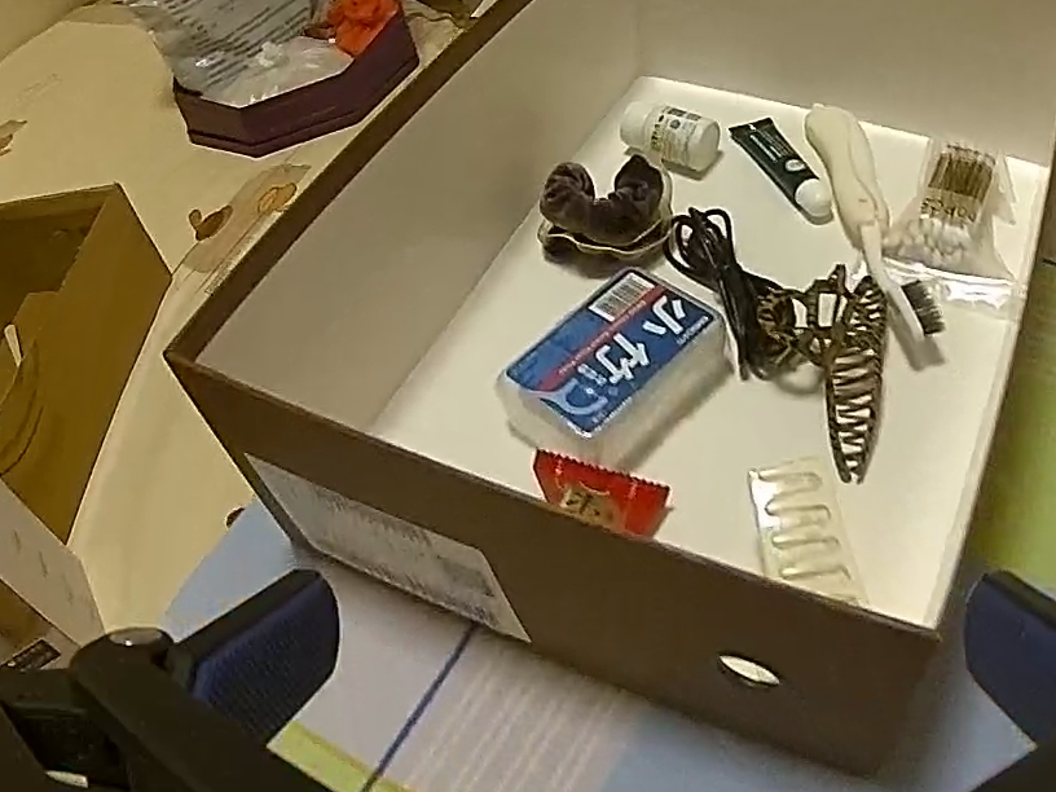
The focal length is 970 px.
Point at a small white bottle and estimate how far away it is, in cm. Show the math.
Pixel: (672, 136)
Opposite edges: (621, 118), (717, 153)
Size in pixels = √((717 − 621)² + (153 − 118)²) = 102 px
Physical size ≈ 5.4 cm
Distance from the camera = focal length × physical size / size in pixels = 970 × 5.4 / 102 = 51.4 cm
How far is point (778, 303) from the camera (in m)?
0.40
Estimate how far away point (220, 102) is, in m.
1.01
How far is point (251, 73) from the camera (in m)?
1.03
